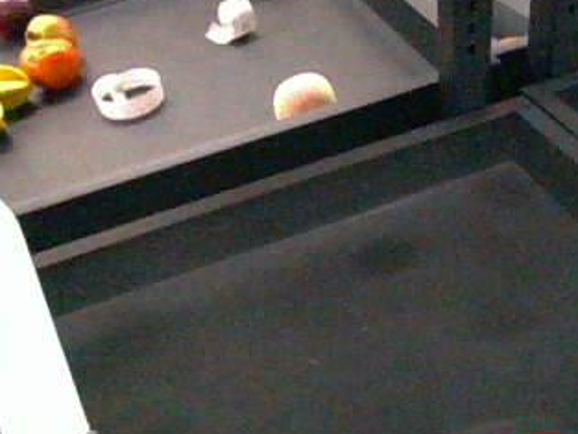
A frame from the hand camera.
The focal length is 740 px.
Along the viewing direction, how far away is the surface at (543,34)? I need it in m. A rough figure will do.
Answer:
0.86 metres
Compare the depth of the surface at (240,54) and the surface at (488,95); which is closer to the camera?
Answer:
The surface at (488,95)
Which has the larger depth value, the surface at (484,392) or the surface at (366,43)?
Answer:
The surface at (366,43)
Find the depth of the surface at (499,431). I need it in m. A rough figure will do.
Answer:
0.58 metres
If I'm looking through this camera, how far away is the surface at (235,172)? I need it in m. A rough figure will do.
Answer:
0.85 metres
